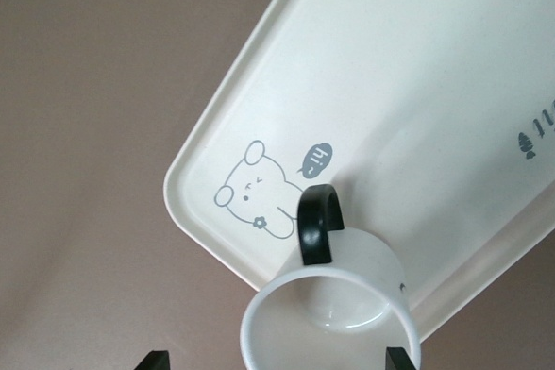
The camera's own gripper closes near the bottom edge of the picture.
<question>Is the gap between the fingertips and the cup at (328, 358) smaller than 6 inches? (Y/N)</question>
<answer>Y</answer>
